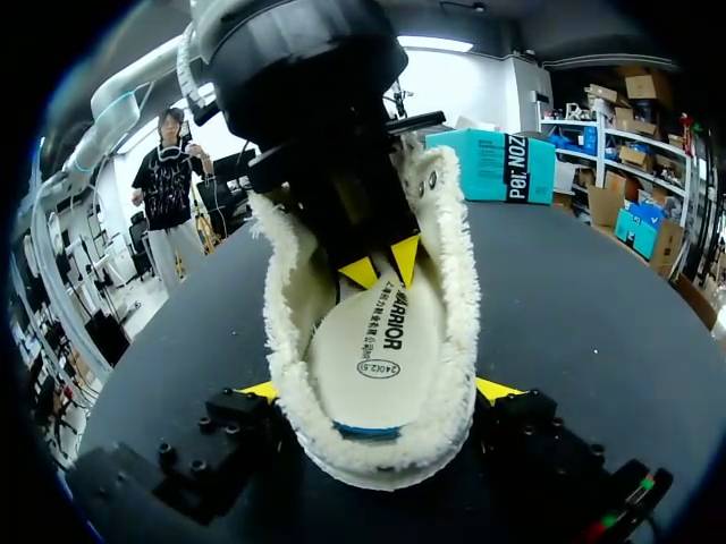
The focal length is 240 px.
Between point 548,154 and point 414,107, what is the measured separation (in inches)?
119.34

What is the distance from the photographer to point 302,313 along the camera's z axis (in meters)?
0.108

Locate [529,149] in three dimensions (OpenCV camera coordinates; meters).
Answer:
(0.303, -0.282, 0.347)

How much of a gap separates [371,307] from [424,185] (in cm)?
7.3

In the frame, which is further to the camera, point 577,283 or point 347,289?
point 577,283

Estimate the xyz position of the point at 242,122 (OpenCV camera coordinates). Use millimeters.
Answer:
(-57, -69, 69)

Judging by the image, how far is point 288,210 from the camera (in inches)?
4.35

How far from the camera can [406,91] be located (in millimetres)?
1390

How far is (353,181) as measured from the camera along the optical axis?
0.398 ft

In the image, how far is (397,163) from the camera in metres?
0.126

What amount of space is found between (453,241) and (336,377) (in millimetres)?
71

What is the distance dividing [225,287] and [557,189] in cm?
209.6

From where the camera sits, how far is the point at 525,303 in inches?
6.23

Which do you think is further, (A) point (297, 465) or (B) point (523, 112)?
(B) point (523, 112)

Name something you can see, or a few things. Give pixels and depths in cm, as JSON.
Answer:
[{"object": "insole", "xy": [369, 345], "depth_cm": 10.5}]

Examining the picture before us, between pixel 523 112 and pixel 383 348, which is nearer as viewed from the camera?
pixel 383 348

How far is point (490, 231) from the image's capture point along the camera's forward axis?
28.3 cm

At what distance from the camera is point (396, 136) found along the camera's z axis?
0.109m
